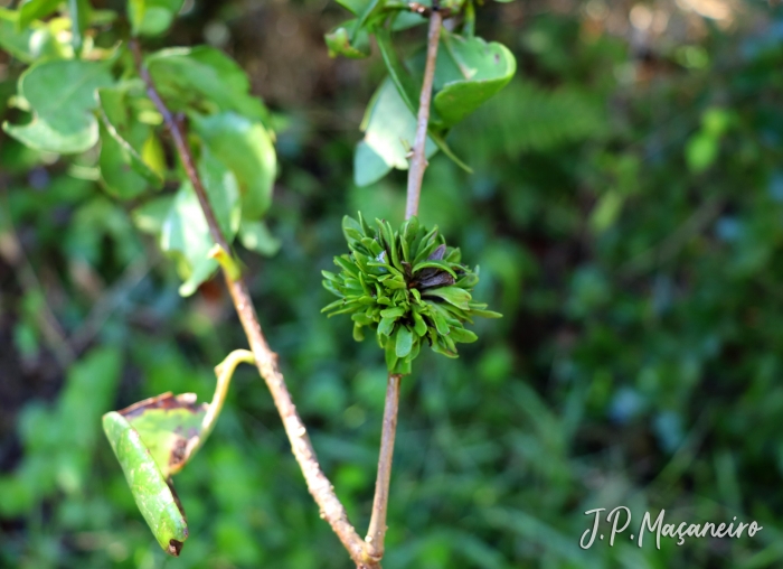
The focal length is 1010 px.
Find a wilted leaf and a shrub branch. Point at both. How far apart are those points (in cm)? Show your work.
Wilted leaf: pixel (147, 484), depth ≈ 19.9 cm
Shrub branch: pixel (392, 381), depth ≈ 19.9 cm
Gap in the image plane ≈ 5.2 cm
Depth gap = 19.9 − 19.9 = 0.0 cm
Straight-line distance = √(gap in the image plane² + depth gap²) = √(5.2² + 0.0²) = 5.2 cm
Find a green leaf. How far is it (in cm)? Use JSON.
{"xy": [412, 94], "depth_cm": 23.6}
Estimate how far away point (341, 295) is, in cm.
20.5
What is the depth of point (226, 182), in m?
0.266
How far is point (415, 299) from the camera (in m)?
0.200
